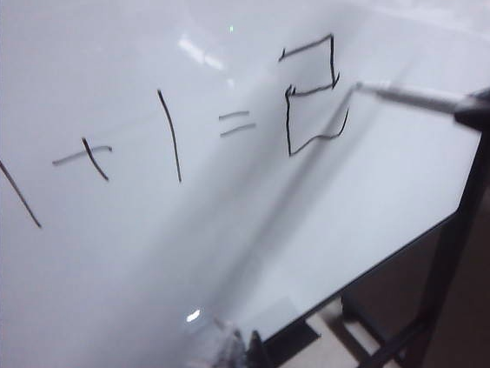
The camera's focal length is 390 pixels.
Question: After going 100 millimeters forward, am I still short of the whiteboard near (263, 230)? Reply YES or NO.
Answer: YES

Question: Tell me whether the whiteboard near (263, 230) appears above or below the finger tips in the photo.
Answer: above

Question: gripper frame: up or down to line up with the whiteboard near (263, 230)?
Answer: down

